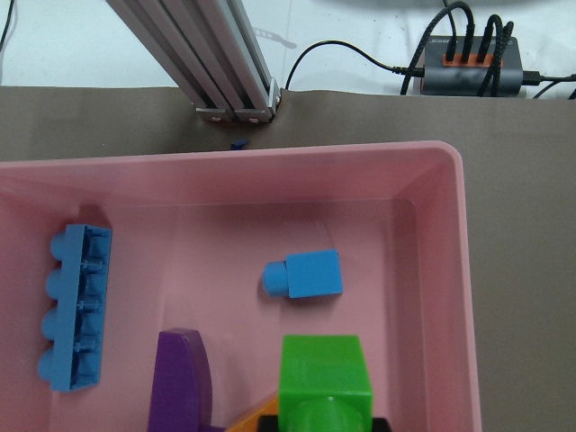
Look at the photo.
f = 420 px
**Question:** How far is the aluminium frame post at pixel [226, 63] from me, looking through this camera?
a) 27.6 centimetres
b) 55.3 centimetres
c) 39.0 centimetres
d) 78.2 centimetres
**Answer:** a

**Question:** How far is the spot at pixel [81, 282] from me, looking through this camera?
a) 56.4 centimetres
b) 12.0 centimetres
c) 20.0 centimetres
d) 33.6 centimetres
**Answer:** d

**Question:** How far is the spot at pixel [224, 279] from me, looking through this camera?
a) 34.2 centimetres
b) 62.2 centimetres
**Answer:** a

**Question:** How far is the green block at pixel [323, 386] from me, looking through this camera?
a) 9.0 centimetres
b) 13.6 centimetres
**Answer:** b

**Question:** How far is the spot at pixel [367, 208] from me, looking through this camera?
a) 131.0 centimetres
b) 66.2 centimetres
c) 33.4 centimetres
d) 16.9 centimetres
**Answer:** c

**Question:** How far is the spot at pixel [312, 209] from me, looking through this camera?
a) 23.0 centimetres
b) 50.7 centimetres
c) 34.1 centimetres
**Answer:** c

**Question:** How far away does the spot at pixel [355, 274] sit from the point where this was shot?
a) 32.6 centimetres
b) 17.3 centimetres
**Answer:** a

